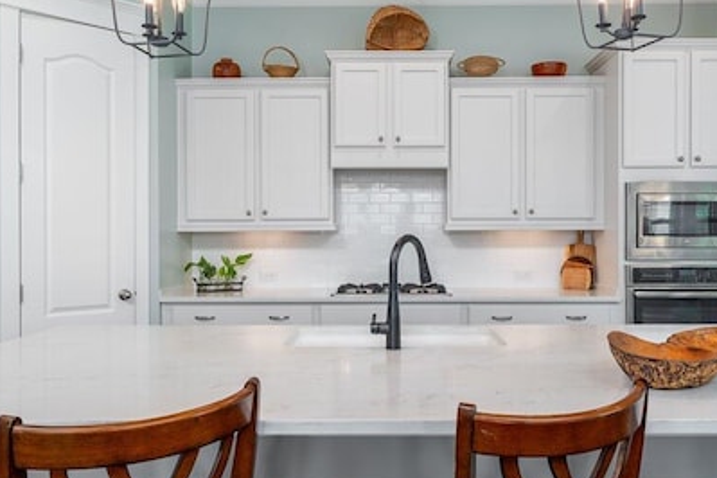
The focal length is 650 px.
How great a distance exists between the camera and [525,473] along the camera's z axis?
1.58 meters

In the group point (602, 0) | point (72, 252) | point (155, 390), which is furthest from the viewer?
point (72, 252)

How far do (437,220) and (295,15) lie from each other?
65.8 inches

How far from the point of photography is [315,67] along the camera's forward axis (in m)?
4.35

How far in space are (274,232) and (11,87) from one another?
1.74m

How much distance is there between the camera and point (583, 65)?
13.9 ft

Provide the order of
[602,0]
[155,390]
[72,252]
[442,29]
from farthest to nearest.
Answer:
[442,29] > [72,252] > [602,0] > [155,390]

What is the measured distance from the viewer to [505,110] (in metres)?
3.96

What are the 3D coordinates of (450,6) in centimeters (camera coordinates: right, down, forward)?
(61, -155, 425)

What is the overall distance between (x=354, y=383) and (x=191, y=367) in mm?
513

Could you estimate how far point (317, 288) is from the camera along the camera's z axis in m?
4.35

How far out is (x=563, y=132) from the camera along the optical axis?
12.9 ft

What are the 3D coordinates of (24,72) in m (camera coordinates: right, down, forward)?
(-1.68, -0.84, 3.37)

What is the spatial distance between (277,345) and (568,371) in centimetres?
91

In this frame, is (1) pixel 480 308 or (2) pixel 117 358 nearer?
(2) pixel 117 358

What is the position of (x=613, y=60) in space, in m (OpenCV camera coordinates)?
(1.51, -1.06, 3.73)

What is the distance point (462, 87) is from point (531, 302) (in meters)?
1.39

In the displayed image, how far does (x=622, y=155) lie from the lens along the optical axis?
12.0ft

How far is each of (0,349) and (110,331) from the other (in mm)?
405

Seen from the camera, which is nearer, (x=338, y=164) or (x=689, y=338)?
(x=689, y=338)

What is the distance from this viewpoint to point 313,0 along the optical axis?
4.30 m

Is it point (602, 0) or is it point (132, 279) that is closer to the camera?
point (602, 0)

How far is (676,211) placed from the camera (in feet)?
11.8
